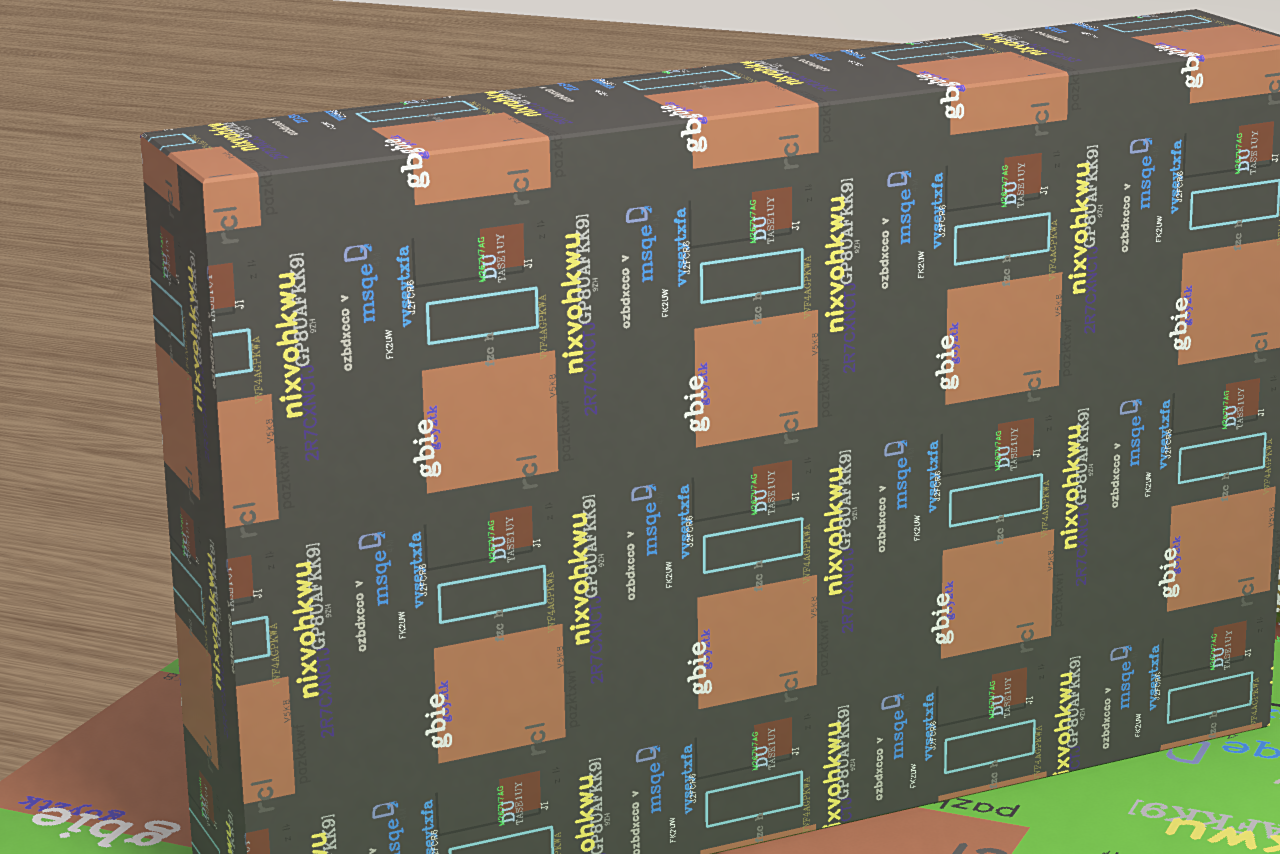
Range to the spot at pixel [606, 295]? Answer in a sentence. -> I'd estimate 73.4 centimetres.
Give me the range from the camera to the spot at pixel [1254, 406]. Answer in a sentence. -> Its depth is about 82.8 centimetres.
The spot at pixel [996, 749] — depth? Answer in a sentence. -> The camera is 82.6 centimetres from the spot at pixel [996, 749].
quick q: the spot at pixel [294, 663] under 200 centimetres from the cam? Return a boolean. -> True
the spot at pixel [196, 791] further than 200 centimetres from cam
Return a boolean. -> False
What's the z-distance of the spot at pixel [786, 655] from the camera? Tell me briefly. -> Close to 78.8 centimetres.
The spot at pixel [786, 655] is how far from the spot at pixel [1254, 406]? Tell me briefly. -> Best guess: 15.2 centimetres.
